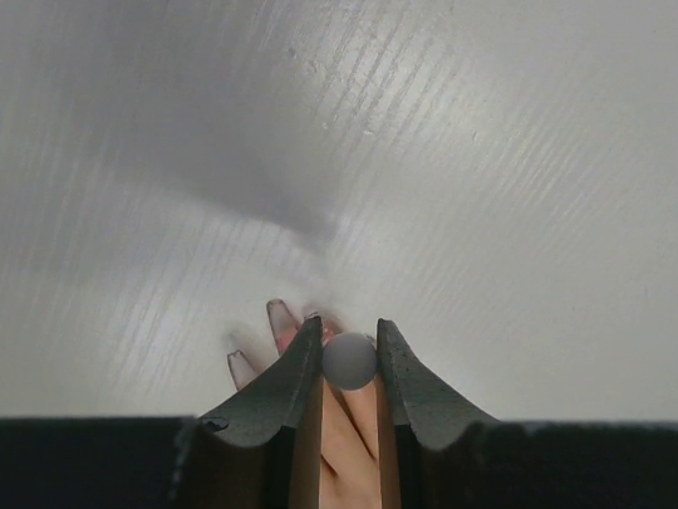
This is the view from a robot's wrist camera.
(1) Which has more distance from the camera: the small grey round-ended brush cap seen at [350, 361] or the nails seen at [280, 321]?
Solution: nails
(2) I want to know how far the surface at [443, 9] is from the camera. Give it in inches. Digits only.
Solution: 5.5
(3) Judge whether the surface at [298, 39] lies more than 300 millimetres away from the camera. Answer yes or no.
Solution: No.
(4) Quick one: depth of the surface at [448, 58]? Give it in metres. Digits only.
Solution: 0.148
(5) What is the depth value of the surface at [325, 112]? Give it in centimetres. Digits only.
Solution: 15.0
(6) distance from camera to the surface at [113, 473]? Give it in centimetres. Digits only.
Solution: 3.2
